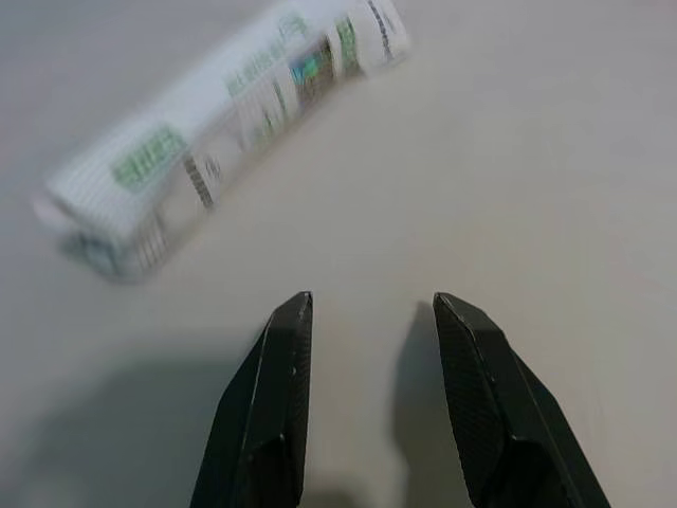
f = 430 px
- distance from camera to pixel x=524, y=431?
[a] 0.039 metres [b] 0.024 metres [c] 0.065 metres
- c
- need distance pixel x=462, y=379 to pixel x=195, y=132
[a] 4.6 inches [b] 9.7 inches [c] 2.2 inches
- a
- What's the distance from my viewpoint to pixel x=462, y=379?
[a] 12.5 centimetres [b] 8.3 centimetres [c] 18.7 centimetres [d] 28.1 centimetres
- b
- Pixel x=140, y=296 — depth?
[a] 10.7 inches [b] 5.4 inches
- b
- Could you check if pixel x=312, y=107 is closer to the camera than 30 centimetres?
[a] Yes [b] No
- a
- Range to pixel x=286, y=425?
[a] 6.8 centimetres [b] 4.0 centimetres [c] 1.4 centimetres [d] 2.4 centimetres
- a
